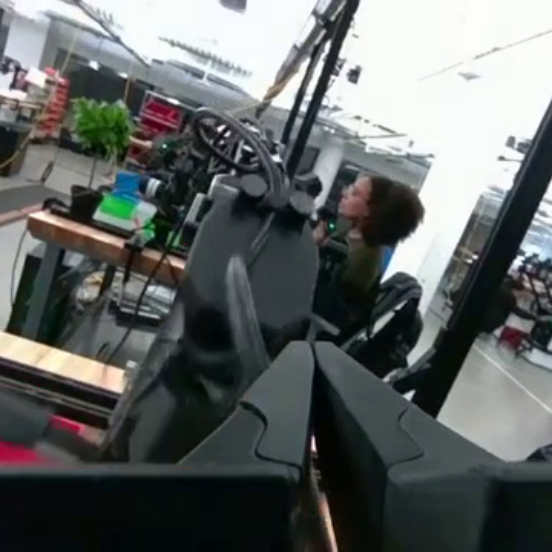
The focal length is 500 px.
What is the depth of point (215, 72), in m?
4.972
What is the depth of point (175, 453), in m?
0.238
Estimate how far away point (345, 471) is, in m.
0.077
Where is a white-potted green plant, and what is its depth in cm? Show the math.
Pixel: (105, 128)
Opposite edges: (82, 142), (130, 131)
Apparent span = sqrt((130 - 82)^2 + (142 - 131)^2) = 49 px
True span: about 18.0 cm
Distance from the camera = focal length * true span / apparent span = 500 * 18.0 / 49 = 183.7 cm
